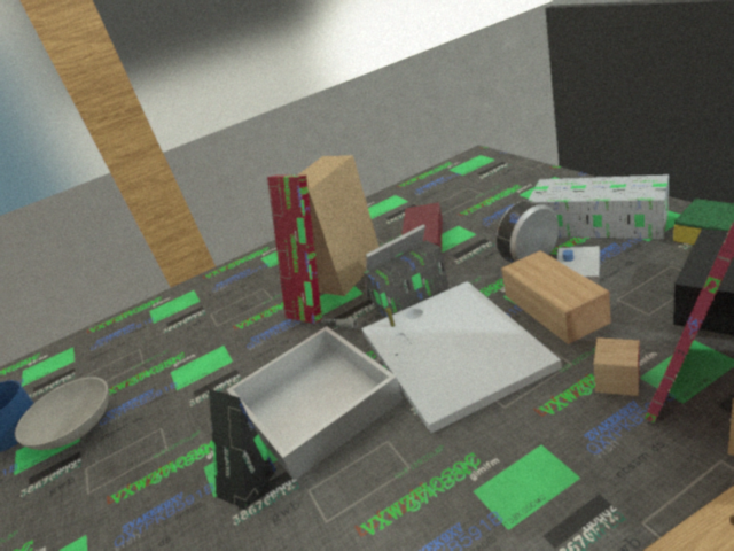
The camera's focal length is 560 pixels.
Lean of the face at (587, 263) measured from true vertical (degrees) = 90
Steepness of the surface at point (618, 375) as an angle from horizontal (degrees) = 90
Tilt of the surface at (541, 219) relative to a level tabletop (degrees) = 90
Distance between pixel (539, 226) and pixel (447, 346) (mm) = 210
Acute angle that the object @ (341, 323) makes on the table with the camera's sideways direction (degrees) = 23
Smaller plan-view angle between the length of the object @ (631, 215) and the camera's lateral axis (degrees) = 28
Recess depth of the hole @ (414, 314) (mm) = 8
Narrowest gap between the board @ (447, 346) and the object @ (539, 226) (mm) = 57
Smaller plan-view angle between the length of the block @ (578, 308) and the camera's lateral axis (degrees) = 68
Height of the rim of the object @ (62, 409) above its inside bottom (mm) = 30
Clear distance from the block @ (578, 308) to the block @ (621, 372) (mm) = 44
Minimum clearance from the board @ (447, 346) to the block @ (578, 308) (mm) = 26
